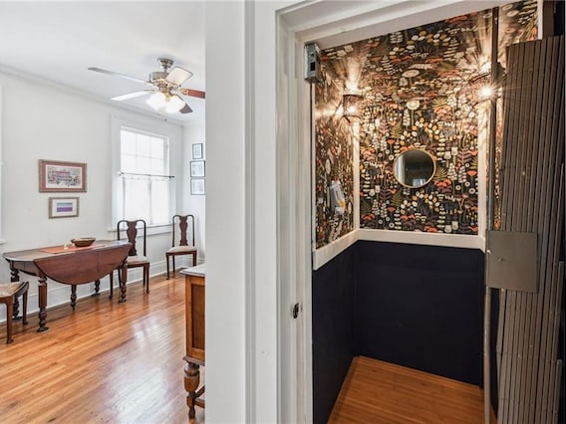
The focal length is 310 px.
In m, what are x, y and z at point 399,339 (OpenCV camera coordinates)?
(0.88, 0.97, 2.30)

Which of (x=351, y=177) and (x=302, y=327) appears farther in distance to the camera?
(x=351, y=177)

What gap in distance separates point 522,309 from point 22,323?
4118 mm

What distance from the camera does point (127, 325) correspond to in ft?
10.3

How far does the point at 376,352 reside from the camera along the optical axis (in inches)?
94.0

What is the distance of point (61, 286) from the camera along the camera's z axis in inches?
147

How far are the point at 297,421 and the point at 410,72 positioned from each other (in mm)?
1839

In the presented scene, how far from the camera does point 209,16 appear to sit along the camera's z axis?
3.37 ft

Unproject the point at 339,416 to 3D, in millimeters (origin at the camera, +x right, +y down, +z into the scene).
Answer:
(338, 1222, 1826)

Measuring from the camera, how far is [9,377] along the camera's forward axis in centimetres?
228

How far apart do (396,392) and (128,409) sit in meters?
1.70

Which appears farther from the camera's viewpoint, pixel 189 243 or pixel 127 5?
pixel 189 243

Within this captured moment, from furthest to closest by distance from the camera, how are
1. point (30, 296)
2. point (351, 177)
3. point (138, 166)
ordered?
point (138, 166)
point (30, 296)
point (351, 177)

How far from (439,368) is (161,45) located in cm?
329

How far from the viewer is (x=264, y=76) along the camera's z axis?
966mm

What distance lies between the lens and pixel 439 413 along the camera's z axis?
71.6 inches

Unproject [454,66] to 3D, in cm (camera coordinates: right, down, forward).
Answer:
(96, -81, 168)

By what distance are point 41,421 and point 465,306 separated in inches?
107

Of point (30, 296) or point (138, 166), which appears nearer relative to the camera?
point (30, 296)

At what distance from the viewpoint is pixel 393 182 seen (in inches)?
91.9

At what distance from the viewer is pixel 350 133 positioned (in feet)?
7.47

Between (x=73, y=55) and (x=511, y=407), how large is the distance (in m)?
3.81

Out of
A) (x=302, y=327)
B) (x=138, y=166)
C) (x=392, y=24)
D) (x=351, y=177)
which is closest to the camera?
(x=392, y=24)
